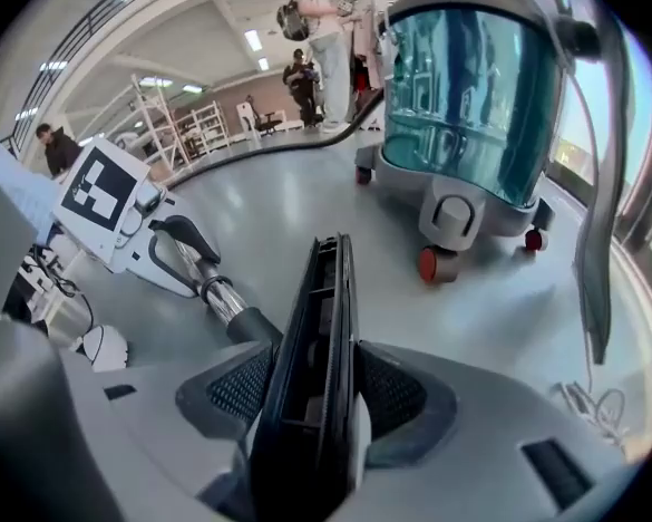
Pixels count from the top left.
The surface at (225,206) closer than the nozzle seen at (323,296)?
nope

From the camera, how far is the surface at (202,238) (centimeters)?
Its depth is about 18.7 centimeters.

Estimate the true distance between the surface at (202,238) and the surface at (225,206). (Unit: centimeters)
Straight line: 28.4 centimeters.

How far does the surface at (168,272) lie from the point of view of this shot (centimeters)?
About 15.0 centimeters.

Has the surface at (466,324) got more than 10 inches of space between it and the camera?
nope

